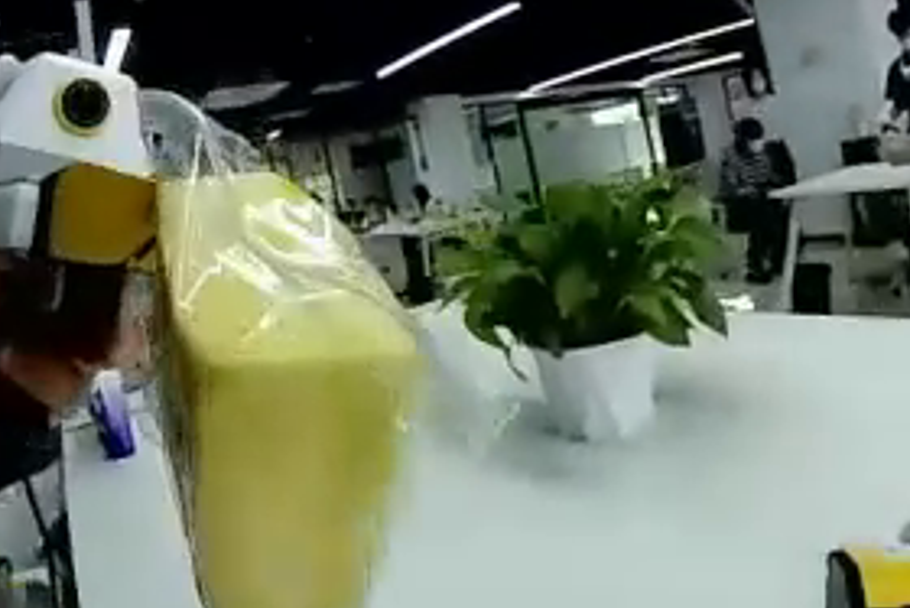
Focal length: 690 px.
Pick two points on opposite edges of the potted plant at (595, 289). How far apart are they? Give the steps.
Real size ≈ 27.4 cm
Edge pixels: (532, 349), (696, 196)
Size in pixels = √((696 - 532)² + (349 - 196)²) = 224 px
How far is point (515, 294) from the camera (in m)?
0.806
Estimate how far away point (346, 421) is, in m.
0.106
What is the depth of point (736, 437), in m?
0.718
